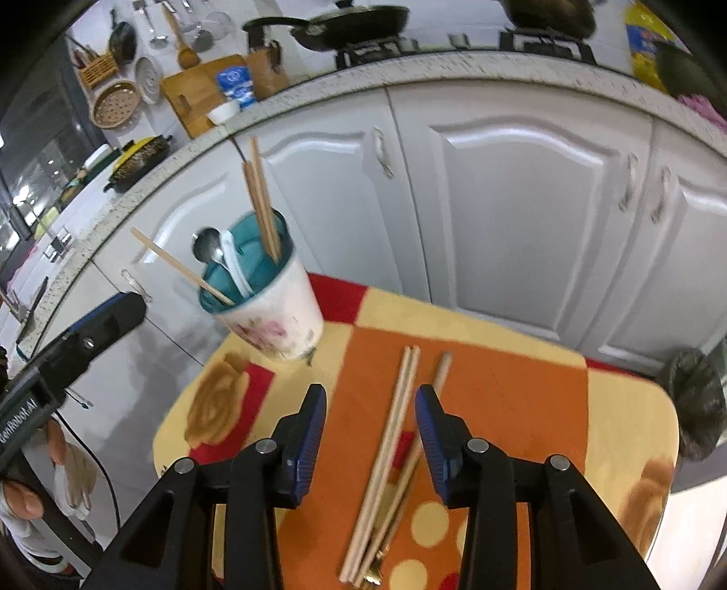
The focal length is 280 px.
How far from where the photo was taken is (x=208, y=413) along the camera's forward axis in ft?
1.009

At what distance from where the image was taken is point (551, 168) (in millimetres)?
322

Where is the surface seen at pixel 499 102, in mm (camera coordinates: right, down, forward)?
(196, -324, 282)

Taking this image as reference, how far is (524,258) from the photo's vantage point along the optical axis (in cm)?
49.9

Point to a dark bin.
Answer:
(698, 400)

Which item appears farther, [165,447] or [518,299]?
[518,299]

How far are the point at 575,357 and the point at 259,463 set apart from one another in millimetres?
285

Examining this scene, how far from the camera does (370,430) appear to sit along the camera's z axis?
24.7cm

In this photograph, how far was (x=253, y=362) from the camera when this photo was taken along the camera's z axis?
1.114 ft

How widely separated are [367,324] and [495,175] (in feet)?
1.119

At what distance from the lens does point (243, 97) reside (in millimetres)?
635

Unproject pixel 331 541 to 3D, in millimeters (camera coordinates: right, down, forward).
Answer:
(-31, 192, 187)

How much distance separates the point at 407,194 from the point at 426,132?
0.486 feet

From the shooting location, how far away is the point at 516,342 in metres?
0.255

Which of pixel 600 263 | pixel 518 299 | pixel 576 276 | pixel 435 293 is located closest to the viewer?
pixel 600 263

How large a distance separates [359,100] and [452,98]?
0.541ft

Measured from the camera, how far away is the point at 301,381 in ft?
0.991

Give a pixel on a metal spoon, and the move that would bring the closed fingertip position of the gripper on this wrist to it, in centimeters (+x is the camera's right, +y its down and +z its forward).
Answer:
(207,248), offset (-17.9, -11.9, 14.1)

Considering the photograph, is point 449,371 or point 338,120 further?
point 338,120
